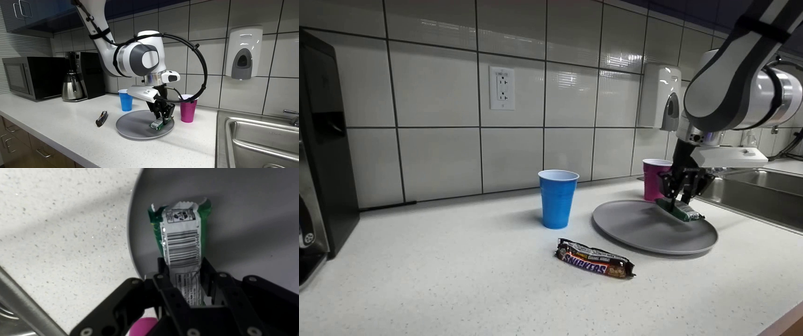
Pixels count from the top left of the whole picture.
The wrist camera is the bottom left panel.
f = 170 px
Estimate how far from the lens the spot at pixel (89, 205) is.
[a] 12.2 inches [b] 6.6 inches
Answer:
b
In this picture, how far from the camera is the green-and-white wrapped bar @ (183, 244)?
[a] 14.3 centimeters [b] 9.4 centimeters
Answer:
a
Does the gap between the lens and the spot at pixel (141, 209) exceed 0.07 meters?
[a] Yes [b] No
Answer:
a
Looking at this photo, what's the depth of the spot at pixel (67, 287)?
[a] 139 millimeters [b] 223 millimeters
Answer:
b
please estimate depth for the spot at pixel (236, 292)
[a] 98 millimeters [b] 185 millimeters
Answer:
a
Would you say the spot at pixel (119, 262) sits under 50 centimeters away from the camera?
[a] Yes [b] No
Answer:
a
